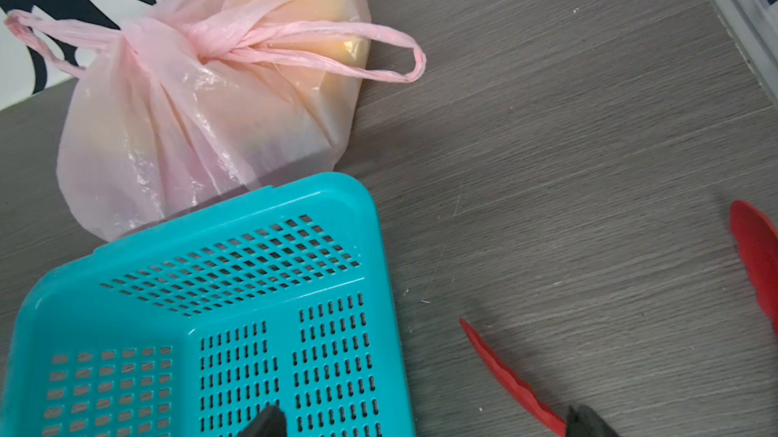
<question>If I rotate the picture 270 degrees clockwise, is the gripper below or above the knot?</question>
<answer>above</answer>
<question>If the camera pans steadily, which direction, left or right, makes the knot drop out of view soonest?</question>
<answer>right</answer>
